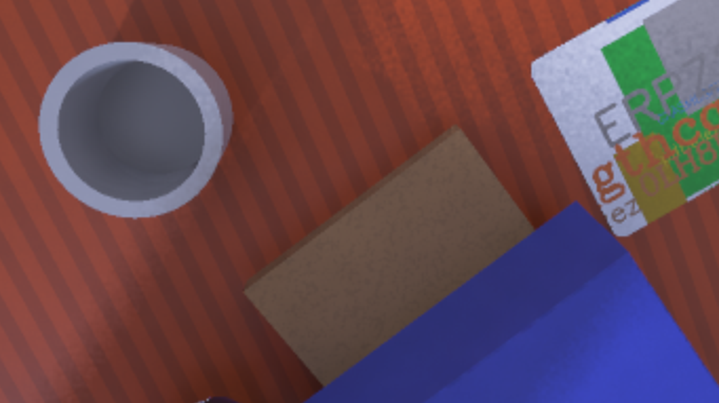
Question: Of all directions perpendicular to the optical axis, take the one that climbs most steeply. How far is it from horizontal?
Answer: 12°.

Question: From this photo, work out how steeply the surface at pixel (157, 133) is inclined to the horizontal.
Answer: 0°.

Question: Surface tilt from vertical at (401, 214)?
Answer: 90°.

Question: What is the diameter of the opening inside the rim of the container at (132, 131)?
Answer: 0.03 m.

